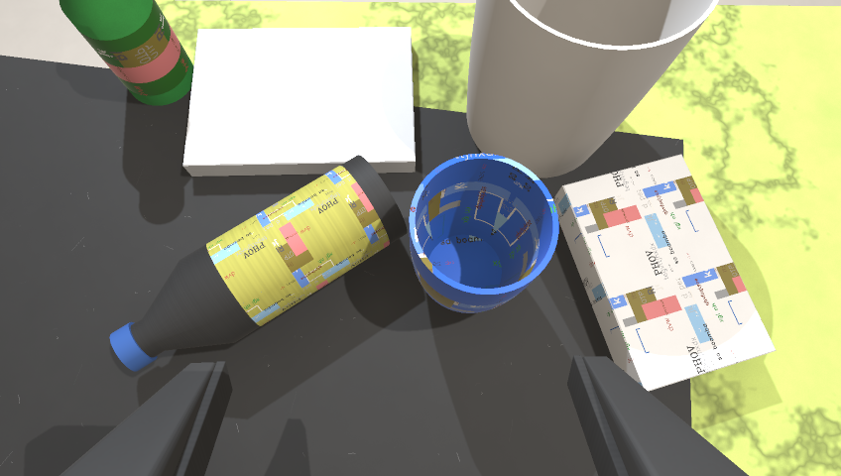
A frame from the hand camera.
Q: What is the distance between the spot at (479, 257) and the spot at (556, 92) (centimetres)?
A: 14.3 centimetres
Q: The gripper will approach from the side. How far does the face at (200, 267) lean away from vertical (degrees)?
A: 71°
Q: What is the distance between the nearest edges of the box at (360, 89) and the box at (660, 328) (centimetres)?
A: 11.2 centimetres
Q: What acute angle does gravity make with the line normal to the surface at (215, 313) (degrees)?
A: 36°
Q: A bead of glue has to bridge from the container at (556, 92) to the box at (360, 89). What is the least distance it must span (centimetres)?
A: 4.3 centimetres
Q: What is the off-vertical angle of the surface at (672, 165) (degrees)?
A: 90°
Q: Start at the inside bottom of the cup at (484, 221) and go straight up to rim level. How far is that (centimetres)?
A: 10.9 centimetres
